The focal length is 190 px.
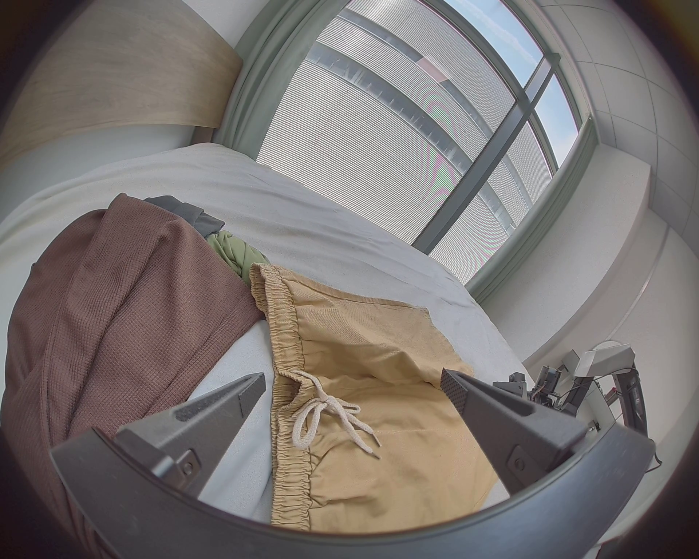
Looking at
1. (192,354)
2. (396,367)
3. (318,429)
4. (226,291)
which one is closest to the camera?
(192,354)

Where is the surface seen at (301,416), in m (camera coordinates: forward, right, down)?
(0.144, -0.043, 0.124)

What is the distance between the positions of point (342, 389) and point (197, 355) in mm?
153

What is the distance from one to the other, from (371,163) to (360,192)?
20.2 centimetres

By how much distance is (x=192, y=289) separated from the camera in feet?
0.482

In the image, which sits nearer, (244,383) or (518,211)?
(244,383)

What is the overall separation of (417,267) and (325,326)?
2.698 ft

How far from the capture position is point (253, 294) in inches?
8.20

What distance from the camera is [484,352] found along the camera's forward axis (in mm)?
575

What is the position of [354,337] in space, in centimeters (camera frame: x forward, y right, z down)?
(19.7, 0.6, 6.3)

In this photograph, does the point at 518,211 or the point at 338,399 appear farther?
the point at 518,211

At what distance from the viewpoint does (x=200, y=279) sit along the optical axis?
16.0cm

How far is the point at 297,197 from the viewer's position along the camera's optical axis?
2.312ft

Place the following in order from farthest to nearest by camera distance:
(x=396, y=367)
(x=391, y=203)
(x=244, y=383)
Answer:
(x=391, y=203) > (x=396, y=367) > (x=244, y=383)

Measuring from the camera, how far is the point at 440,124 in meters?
0.971

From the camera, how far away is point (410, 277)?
2.351 feet

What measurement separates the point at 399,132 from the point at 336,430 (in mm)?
1410

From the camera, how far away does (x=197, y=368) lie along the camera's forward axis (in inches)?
4.47

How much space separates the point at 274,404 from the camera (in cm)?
14.6

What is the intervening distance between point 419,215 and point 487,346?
108.5 centimetres

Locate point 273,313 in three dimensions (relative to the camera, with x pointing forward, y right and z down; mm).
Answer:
(183, -77, 35)

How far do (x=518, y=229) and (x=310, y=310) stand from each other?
2.055 m

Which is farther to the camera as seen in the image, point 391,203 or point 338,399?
point 391,203
